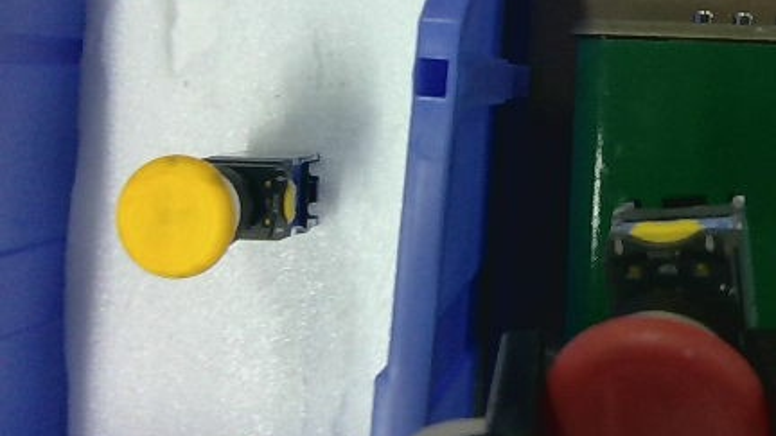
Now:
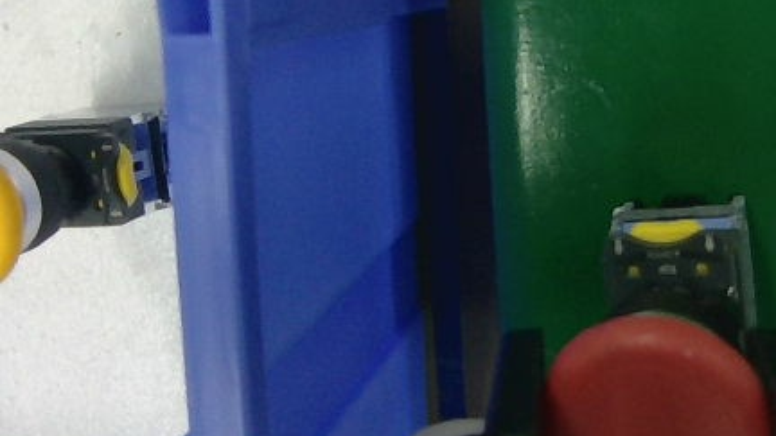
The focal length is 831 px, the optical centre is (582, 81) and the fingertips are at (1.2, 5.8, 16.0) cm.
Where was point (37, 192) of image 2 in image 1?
[238, 205]
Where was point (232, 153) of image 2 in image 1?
[443, 180]
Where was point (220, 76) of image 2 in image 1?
[445, 126]
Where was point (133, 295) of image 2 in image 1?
[254, 306]
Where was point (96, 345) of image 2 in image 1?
[214, 348]
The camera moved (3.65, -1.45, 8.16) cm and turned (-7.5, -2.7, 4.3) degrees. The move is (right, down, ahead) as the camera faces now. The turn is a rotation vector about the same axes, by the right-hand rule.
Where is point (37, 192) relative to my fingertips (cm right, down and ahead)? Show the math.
Same point in image 1: (238, 205)
Lens distortion: small
Without the rotation = (238, 205) rotated by (7.5, 2.7, -4.3) degrees = (293, 117)
Parallax in x = 293 - 37 = 256 px
Pixels from centre = 293 - 582 = -289 px
Depth = (focal length * move right - pixels from centre * move ahead) / parallax = (831 * 3.65 - (-289) * 8.16) / 256 = (3033.15 - (-2358.24)) / 256 = 5391.39 / 256 = 21.1 cm
Right of the camera = (x - centre x) * depth / focal length = (37 - 582) * 21.1 / 831 = -13.8 cm
Down from the camera = (y - centre y) * depth / focal length = (192 - 81) * 21.1 / 831 = 2.8 cm
Offset = (right, down, depth) - fingertips = (-13.8, 2.8, 21.1) - (1.2, 5.8, 16.0) = (-15.0, -3.0, 5.1) cm
Would closing now pinch that exact spot? no
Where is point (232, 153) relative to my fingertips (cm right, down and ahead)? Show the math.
Same point in image 1: (443, 180)
Lens distortion: small
Without the rotation = (443, 180) rotated by (7.5, 2.7, -4.3) degrees = (488, 79)
Parallax in x = 488 - 232 = 256 px
Pixels from centre = 488 - 582 = -94 px
Depth = (focal length * move right - pixels from centre * move ahead) / parallax = (831 * 3.65 - (-94) * 8.16) / 256 = (3033.15 - (-767.04)) / 256 = 3800.19 / 256 = 14.8 cm
Right of the camera = (x - centre x) * depth / focal length = (232 - 582) * 14.8 / 831 = -6.2 cm
Down from the camera = (y - centre y) * depth / focal length = (153 - 81) * 14.8 / 831 = 1.3 cm
Offset = (right, down, depth) - fingertips = (-6.2, 1.3, 14.8) - (1.2, 5.8, 16.0) = (-7.4, -4.5, -1.2) cm
Would closing now pinch that exact spot? no
